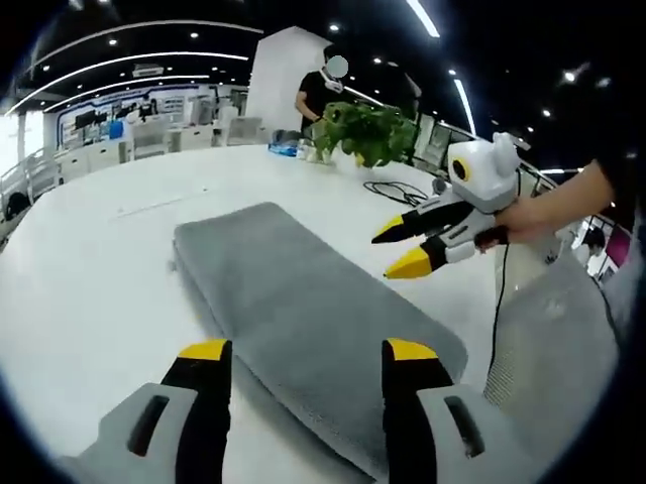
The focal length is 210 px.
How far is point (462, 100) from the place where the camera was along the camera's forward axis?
10.713 feet

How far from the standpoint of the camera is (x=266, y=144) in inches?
43.07

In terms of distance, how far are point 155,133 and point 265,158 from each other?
2161mm

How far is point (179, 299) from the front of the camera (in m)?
0.18

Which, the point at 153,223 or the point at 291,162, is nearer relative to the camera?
the point at 153,223

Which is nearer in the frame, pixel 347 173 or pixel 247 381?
pixel 247 381

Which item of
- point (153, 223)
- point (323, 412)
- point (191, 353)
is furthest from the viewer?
point (153, 223)

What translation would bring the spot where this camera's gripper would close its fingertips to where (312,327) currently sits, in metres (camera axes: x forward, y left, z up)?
(0.068, 0.001, -0.027)

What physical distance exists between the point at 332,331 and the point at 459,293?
228mm

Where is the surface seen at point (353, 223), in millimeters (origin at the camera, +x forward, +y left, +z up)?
(409, -72, 42)

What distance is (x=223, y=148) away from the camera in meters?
0.89

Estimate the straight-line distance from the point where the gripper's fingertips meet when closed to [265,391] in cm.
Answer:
7.0

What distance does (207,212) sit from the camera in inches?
13.55

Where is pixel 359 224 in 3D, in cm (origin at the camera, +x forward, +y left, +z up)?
(41.0, -8.5, 4.1)

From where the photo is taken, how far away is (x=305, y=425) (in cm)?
11.3

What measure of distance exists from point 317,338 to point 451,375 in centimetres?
13.5

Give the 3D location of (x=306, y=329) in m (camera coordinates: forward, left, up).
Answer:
(0.189, 0.009, -0.078)

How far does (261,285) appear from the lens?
223 mm

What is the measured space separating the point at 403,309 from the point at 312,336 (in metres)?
0.11

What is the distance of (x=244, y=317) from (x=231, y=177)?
0.44m

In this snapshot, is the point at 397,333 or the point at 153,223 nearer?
the point at 397,333

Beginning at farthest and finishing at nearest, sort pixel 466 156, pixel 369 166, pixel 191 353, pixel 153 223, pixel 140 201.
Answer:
pixel 369 166, pixel 140 201, pixel 153 223, pixel 466 156, pixel 191 353

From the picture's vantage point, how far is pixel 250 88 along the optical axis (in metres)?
3.03

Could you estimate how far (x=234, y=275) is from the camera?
0.22m

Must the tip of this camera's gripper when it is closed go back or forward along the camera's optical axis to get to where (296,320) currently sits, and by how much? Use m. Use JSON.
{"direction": "forward", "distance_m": 0.072}

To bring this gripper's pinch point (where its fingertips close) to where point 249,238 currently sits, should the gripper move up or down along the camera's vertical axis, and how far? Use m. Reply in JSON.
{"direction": "up", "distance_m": 0.059}

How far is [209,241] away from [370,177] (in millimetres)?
701
